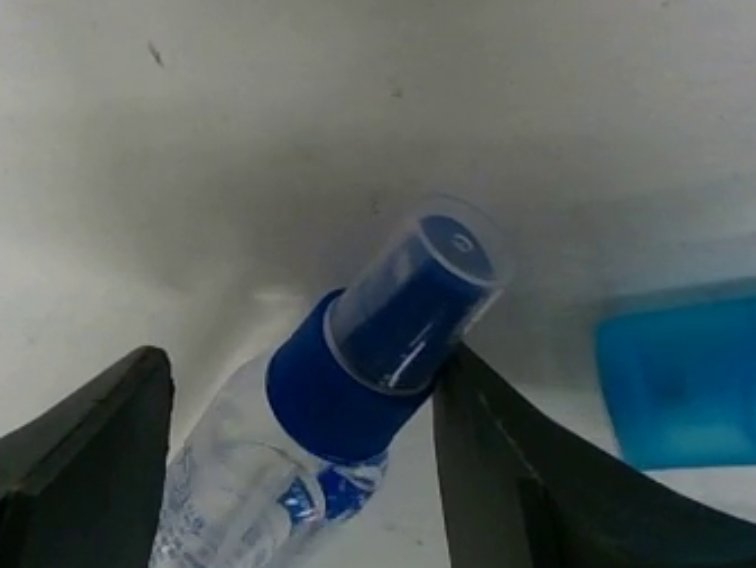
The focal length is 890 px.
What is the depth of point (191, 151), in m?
0.145
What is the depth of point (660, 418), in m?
0.122
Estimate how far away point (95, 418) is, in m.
0.107
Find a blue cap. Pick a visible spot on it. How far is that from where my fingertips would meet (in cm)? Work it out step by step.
Where the fingertips would meet: pixel (300, 361), depth ≈ 14.9 cm
Blue cap: pixel (748, 380), depth ≈ 11.4 cm
Ahead = object depth - fingertip depth = 11.4 - 14.9 = -3.5 cm
Right of the fingertips ≈ 5.9 cm
Down from the fingertips ≈ -0.2 cm
Straight-line distance = sqrt(ahead^2 + right^2 + down^2) = sqrt((-3.5)^2 + 5.9^2 + (-0.2)^2) = 6.9 cm
